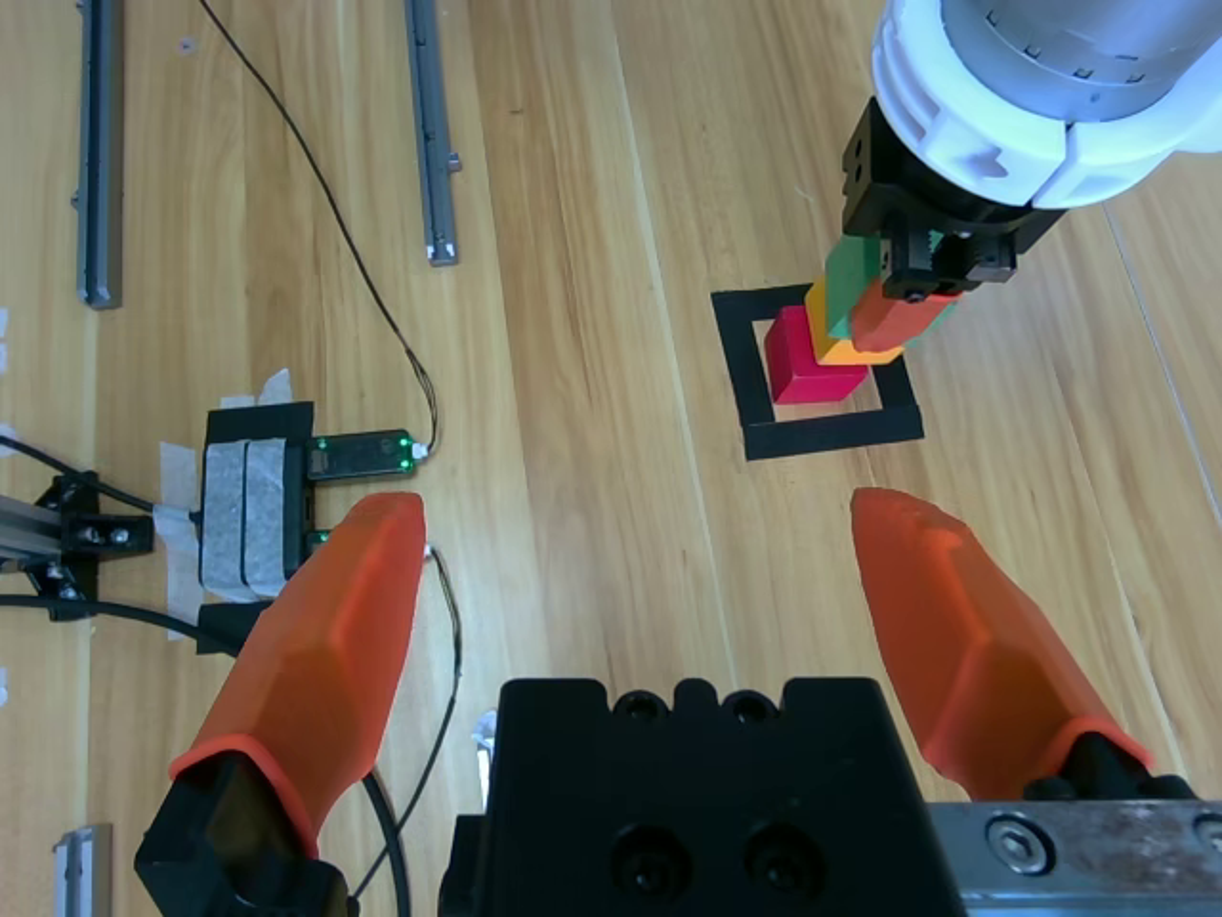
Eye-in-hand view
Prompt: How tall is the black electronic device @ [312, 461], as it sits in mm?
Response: ~20mm.

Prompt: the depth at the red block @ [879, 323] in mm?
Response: ~291mm.

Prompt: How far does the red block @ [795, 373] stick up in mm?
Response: ~44mm.

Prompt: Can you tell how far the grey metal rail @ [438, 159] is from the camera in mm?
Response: ~432mm.

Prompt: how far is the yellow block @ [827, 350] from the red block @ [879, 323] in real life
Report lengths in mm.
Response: ~67mm.

